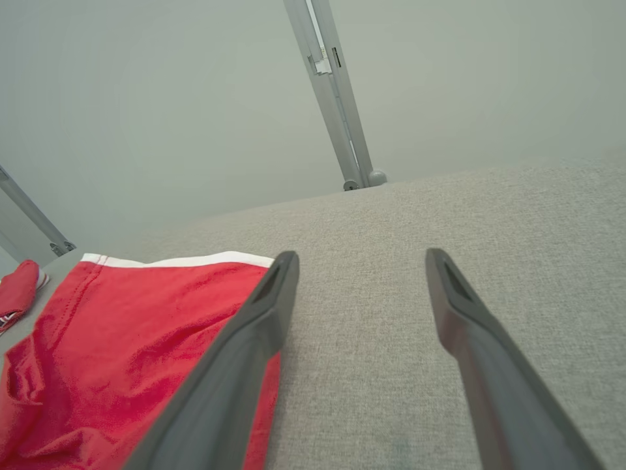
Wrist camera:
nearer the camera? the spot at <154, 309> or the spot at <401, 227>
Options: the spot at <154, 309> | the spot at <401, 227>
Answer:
the spot at <154, 309>
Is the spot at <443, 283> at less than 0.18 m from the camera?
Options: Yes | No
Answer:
Yes
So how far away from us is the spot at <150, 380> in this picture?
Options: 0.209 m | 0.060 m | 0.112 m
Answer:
0.209 m
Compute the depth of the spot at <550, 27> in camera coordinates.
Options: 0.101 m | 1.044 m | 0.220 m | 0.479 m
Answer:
0.479 m
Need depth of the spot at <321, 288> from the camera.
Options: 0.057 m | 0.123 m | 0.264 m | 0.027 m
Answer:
0.264 m
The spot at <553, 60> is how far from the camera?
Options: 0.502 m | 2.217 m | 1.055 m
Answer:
0.502 m
